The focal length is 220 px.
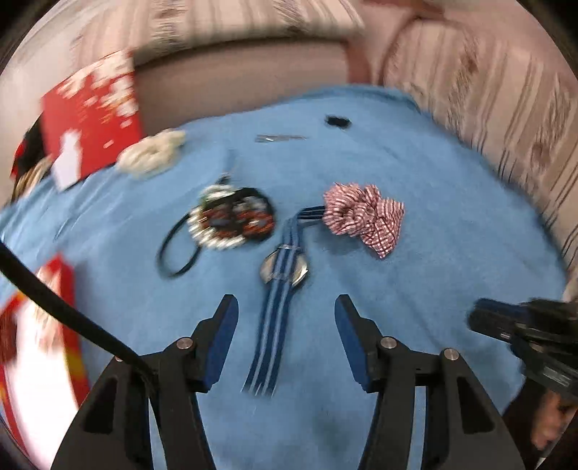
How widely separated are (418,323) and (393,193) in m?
0.17

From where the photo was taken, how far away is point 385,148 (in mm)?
320

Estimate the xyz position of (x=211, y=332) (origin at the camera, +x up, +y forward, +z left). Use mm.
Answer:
(-36, 79, 30)

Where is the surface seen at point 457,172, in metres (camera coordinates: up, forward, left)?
(0.124, 0.295, -0.303)

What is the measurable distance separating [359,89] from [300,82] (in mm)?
160

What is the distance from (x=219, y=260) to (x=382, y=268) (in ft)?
0.52

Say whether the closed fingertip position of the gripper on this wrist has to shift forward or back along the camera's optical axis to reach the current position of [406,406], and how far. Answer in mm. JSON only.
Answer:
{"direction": "back", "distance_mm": 86}

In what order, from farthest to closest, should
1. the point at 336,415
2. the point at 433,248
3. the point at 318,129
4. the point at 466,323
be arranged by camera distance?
1. the point at 318,129
2. the point at 433,248
3. the point at 466,323
4. the point at 336,415

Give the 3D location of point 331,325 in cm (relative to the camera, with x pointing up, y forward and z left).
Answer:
(-6.9, 17.1, -3.7)

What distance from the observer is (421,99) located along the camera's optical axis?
432 mm

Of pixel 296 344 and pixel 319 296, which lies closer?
pixel 296 344

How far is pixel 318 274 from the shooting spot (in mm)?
199

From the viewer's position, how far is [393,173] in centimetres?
28.1

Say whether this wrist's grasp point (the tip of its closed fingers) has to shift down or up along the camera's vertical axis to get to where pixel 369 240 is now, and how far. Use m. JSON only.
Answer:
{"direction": "up", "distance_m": 0.036}

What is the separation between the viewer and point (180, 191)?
25.9 cm

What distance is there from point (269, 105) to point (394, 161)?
1.125 ft

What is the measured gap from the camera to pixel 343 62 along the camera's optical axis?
44.7 cm

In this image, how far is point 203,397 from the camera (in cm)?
13.2

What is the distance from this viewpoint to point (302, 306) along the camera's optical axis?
7.15 inches

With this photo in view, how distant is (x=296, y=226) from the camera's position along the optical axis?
223 mm

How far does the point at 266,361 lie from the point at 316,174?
0.23 m

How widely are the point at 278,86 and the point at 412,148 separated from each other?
13.54 inches

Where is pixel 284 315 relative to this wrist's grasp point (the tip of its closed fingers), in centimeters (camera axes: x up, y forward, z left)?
(-2.6, 4.4, 0.2)

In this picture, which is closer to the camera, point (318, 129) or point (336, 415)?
point (336, 415)

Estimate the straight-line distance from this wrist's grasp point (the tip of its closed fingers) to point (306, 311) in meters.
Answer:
0.06

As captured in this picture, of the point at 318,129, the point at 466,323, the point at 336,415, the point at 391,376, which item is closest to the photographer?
the point at 391,376

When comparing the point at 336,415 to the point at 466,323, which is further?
the point at 466,323
